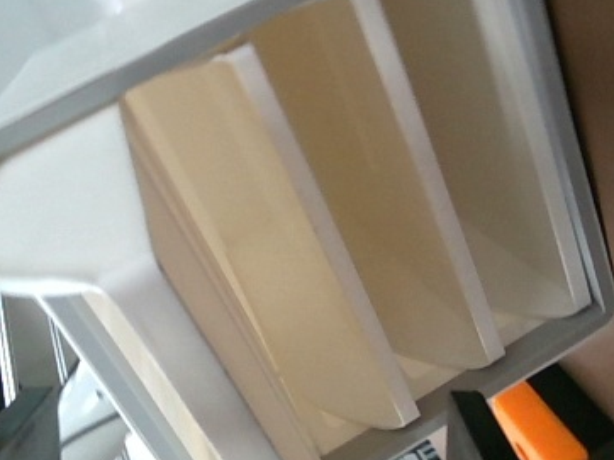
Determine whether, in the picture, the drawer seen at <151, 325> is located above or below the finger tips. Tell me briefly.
In the picture, the drawer seen at <151, 325> is above the finger tips.
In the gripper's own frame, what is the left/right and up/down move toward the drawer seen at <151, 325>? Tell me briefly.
The gripper should go 2.7 cm left and 2.2 cm up.
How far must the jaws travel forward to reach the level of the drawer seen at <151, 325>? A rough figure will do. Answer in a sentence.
Measured along the approach axis, the fingertips are short of the drawer seen at <151, 325> by 1 centimetre.
